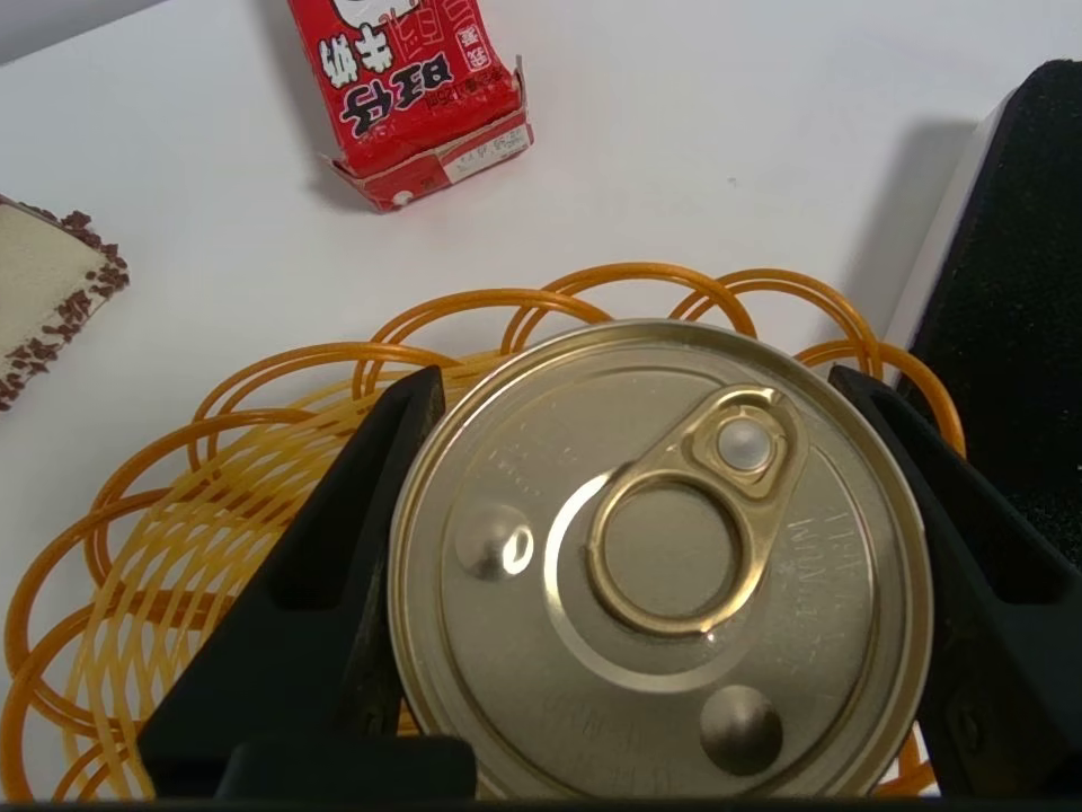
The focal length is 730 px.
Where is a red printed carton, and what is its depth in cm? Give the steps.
Location: (410, 96)
Endpoints: (325, 109), (501, 62)
Size in pixels = √((501 - 325)² + (109 - 62)²) = 182 px
Physical size ≈ 4.9 cm
Depth = focal length × physical size / size in pixels = 730 × 4.9 / 182 = 19.7 cm
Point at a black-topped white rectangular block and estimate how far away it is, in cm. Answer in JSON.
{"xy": [1076, 305], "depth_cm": 16.8}
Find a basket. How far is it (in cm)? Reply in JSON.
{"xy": [192, 496], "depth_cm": 15.4}
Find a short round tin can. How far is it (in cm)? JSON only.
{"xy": [657, 553], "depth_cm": 8.5}
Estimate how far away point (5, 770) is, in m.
0.122
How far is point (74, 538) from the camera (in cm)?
14.1
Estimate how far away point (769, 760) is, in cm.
7.6
